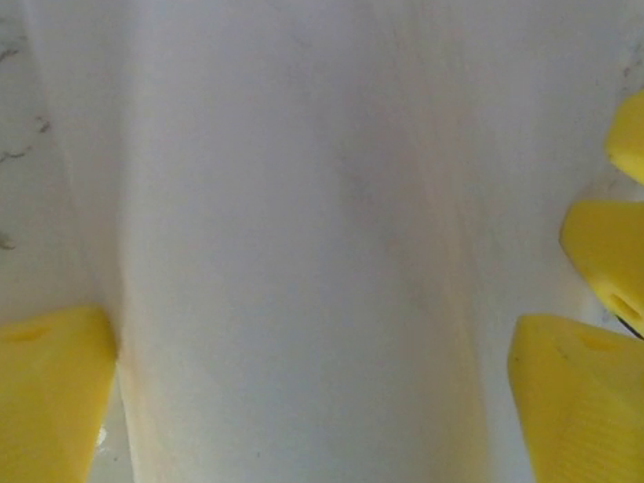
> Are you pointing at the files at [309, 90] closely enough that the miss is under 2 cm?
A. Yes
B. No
B
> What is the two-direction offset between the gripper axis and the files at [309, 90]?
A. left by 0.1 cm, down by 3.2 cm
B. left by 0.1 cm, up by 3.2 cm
B
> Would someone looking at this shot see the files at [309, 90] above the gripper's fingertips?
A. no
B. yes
B
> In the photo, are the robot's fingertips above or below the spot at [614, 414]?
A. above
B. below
A
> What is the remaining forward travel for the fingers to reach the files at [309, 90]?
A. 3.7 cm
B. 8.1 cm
A
